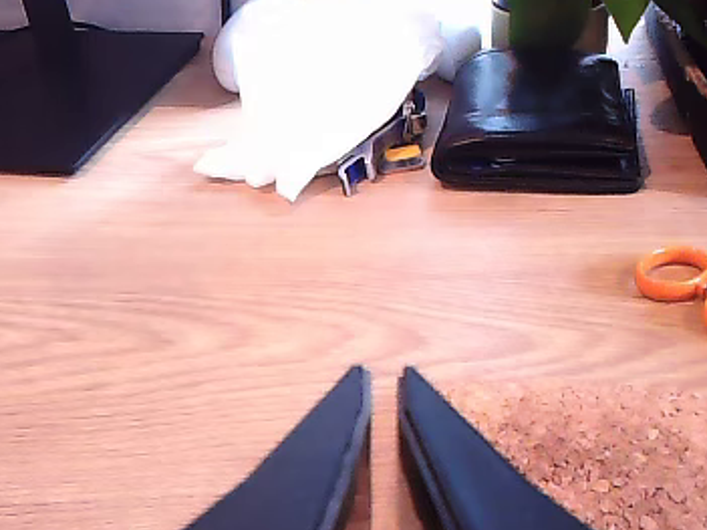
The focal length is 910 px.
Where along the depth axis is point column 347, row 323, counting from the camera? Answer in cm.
35.5

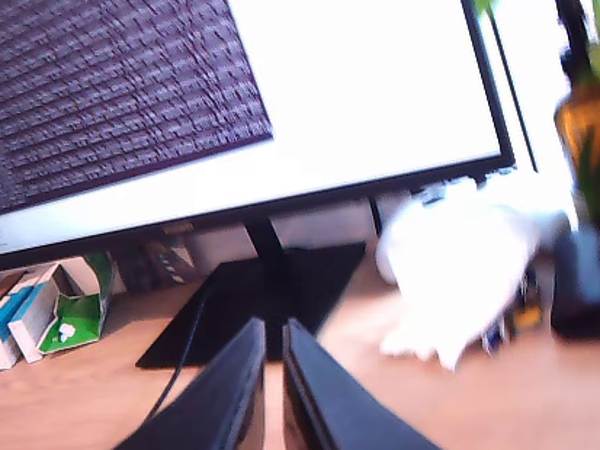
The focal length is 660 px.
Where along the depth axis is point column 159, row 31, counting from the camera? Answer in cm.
49.6

